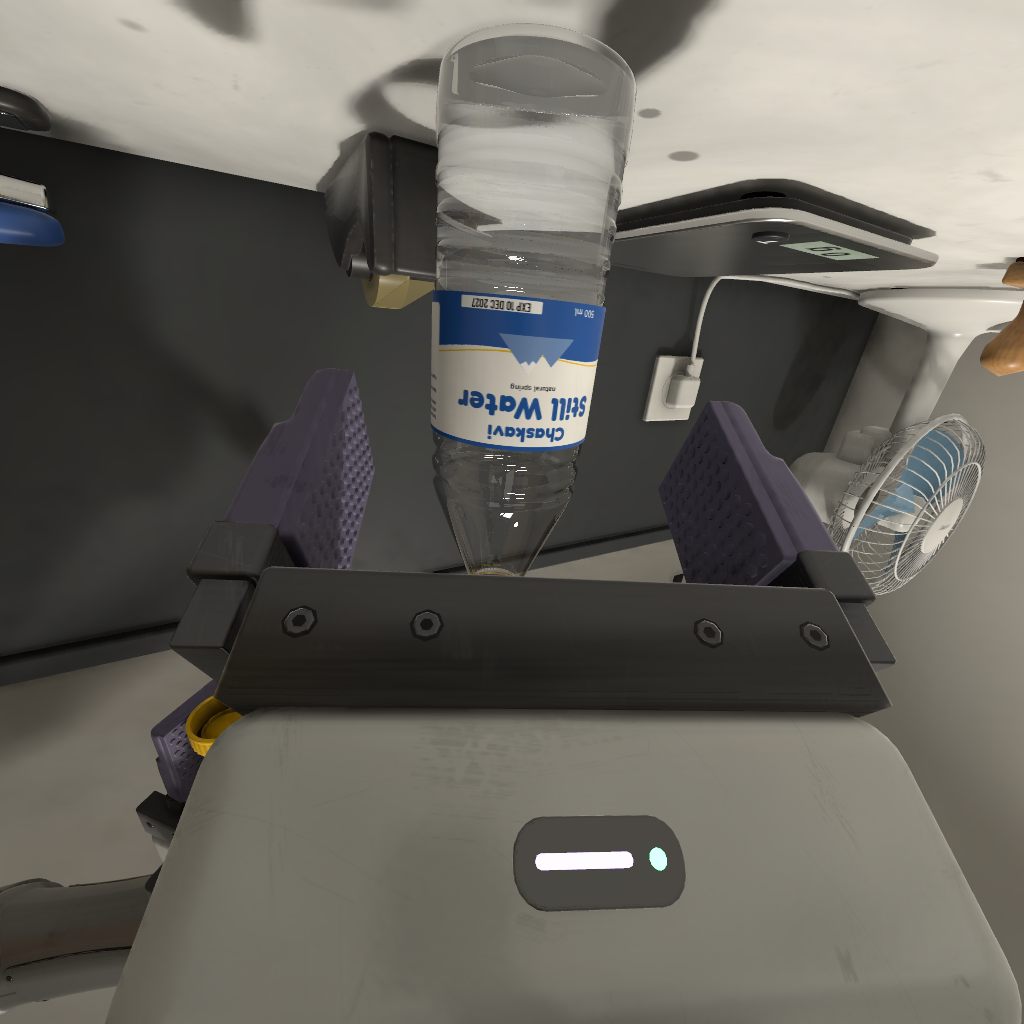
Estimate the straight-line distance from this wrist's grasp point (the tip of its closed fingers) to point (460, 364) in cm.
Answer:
4.0

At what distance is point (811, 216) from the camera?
0.665ft

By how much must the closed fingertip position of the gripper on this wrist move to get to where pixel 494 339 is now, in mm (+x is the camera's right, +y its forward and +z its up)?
(-11, 9, 33)

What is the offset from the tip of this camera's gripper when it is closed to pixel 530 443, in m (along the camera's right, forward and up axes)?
(0.002, 0.024, 0.002)

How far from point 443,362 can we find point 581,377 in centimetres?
4.9

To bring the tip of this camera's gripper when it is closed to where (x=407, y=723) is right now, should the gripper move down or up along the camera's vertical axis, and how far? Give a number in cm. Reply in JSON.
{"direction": "down", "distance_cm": 4.9}

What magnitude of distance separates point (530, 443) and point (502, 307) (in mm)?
45

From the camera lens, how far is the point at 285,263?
0.335m

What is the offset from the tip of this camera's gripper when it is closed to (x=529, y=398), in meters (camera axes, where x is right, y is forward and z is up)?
(0.001, 0.017, 0.016)

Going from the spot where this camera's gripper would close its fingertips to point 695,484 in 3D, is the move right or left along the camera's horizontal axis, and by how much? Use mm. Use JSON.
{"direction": "right", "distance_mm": 47}

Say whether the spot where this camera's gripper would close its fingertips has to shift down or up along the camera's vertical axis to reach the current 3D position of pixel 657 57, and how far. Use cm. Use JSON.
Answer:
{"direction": "up", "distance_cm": 10.4}

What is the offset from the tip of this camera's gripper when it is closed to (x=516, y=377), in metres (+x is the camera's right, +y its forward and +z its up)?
(-0.003, 0.014, 0.022)

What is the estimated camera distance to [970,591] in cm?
69.1

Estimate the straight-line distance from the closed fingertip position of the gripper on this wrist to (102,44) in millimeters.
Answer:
192

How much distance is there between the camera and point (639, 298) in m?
0.502

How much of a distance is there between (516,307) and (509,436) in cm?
4.1

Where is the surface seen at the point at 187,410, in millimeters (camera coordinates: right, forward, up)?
(-260, 344, 81)

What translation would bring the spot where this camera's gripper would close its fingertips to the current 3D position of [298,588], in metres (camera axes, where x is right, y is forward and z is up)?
(-0.037, -0.065, -0.034)

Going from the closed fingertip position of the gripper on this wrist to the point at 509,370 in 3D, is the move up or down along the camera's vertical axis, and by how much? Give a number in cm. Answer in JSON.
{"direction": "up", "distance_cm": 2.5}

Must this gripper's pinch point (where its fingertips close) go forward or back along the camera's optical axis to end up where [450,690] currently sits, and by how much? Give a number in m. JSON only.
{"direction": "back", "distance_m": 0.072}
